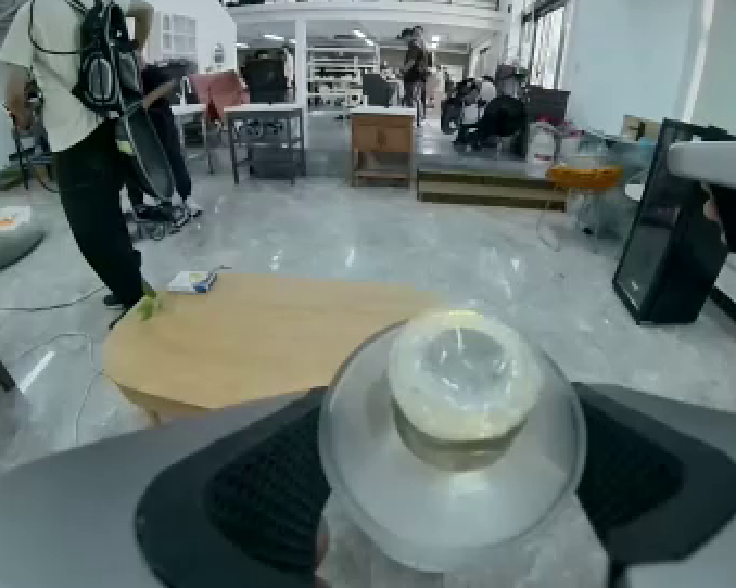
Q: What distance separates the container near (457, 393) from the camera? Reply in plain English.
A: Measured from the camera, the container near (457, 393) is 0.2ft away.
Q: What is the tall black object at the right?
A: A large black speaker.
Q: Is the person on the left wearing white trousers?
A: No, the trousers are black.
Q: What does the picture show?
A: A gripper holds a round, translucent object above a shiny grey floor near a low wooden table, with people and furniture in a large bright room.
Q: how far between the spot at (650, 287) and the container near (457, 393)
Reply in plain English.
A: The spot at (650, 287) and the container near (457, 393) sit about 5.2ft from each other.
